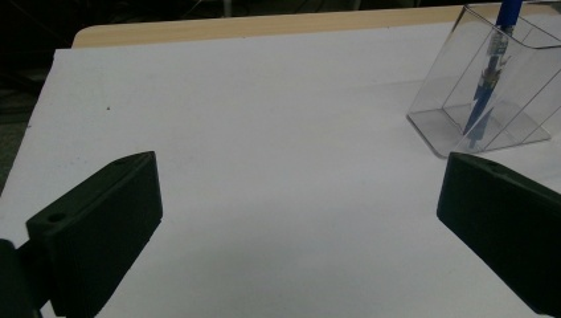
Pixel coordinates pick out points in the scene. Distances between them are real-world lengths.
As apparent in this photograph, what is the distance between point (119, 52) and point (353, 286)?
1.061 ft

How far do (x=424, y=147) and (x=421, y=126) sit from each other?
0.02 metres

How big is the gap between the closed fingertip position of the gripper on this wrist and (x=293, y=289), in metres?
0.10

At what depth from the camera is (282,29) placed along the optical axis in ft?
1.33

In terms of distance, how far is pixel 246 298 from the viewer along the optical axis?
0.539 feet

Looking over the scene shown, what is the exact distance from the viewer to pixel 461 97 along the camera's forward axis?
0.22m

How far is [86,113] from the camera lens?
249mm

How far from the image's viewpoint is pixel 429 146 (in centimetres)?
25.3

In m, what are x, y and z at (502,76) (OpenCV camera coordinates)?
(0.142, -0.053, 0.183)

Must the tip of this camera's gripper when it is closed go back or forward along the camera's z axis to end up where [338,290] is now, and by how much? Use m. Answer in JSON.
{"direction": "forward", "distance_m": 0.059}

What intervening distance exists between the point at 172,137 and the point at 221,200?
0.251 feet

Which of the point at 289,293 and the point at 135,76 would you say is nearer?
the point at 289,293

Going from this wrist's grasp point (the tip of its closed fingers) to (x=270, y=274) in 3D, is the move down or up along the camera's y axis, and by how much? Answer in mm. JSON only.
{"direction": "down", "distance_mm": 68}

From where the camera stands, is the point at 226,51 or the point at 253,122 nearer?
the point at 253,122

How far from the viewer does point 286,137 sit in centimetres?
24.8

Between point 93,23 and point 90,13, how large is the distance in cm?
5.9

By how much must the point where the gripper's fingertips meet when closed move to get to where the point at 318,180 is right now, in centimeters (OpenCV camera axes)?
(1.9, 1.5, 10.9)

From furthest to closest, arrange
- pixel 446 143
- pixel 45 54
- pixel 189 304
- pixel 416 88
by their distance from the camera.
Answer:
pixel 45 54 → pixel 416 88 → pixel 446 143 → pixel 189 304

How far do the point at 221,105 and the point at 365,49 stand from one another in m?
0.20

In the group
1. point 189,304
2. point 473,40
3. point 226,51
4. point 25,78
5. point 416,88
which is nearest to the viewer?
point 189,304

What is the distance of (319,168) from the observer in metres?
0.23

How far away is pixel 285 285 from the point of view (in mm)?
170

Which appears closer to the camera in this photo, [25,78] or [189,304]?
[189,304]

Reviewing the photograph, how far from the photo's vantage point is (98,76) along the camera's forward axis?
0.28 m

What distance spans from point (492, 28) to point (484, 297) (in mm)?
167

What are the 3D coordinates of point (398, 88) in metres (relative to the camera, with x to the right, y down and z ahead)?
(0.126, -0.076, 0.305)

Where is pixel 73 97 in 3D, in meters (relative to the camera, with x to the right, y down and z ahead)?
(-0.190, -0.057, 0.261)
